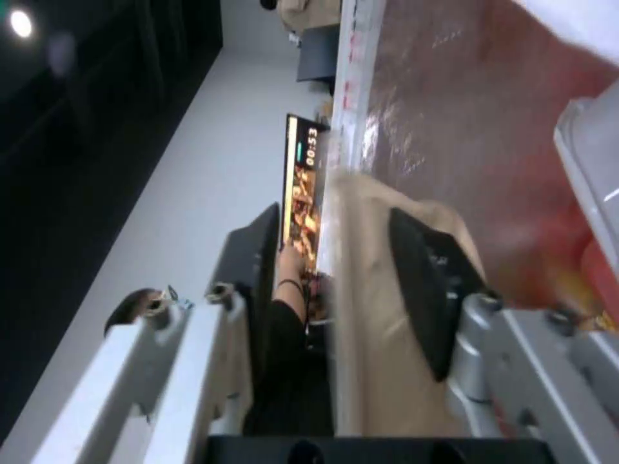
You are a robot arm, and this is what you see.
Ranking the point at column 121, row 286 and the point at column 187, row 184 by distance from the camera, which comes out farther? The point at column 187, row 184
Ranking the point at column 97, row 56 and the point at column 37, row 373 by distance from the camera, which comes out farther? The point at column 97, row 56
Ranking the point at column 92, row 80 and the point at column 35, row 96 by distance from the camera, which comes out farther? The point at column 92, row 80
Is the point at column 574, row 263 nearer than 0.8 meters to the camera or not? Yes
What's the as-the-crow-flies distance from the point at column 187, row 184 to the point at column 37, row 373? 2.22 meters
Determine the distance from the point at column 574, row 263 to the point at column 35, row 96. 4.57 meters
